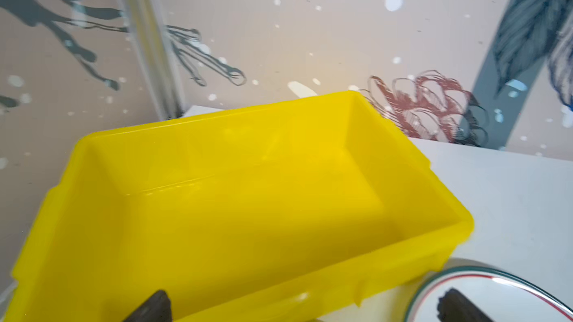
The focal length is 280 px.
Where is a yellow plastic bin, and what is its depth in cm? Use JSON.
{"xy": [277, 210], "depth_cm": 35.7}
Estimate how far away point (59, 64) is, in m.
0.358
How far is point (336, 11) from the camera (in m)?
0.422
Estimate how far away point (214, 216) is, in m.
0.354
